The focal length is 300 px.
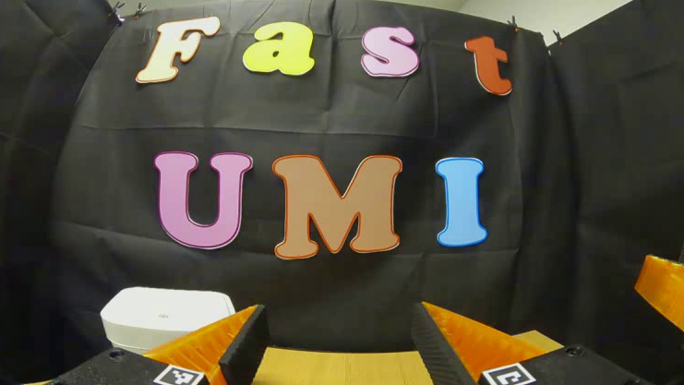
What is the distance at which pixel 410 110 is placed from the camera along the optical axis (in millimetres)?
761

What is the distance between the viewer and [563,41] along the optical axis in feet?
2.018

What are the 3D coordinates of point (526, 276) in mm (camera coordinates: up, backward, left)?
(-278, -667, -509)

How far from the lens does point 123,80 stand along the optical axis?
2.396 ft

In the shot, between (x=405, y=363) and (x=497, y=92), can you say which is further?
(x=497, y=92)

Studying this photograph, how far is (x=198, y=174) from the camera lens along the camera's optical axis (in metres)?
0.738

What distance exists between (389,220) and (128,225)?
0.758 metres

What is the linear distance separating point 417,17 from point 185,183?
0.955m

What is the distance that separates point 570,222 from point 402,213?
0.488 meters

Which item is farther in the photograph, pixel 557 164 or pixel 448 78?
pixel 448 78

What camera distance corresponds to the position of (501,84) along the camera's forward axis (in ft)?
2.371

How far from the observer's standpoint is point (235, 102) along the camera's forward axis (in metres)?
0.758

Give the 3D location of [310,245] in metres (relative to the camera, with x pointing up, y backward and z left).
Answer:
(-0.156, -0.742, 0.081)

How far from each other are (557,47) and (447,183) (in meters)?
0.653

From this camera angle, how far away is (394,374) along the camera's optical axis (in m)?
0.577

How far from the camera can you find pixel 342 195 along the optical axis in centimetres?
74.9

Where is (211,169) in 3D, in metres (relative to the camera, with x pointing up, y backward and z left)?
(0.066, -0.742, 0.357)

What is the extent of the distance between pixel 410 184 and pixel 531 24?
1050 mm

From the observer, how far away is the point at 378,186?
0.753m

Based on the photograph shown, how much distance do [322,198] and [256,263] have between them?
10.56 inches
